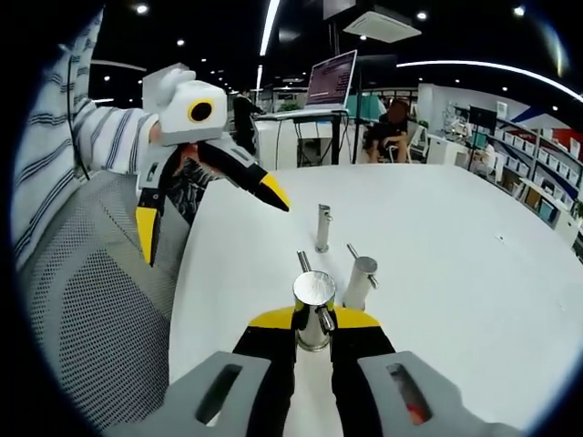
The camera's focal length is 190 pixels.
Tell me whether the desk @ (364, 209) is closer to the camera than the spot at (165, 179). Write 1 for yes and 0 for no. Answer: 0
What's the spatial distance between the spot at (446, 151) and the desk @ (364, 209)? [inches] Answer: 125 inches
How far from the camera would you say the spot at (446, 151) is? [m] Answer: 2.34 metres
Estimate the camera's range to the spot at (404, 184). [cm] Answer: 47 centimetres
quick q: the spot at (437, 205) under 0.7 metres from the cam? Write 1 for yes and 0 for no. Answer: 1
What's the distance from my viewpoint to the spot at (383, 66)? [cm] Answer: 123 centimetres
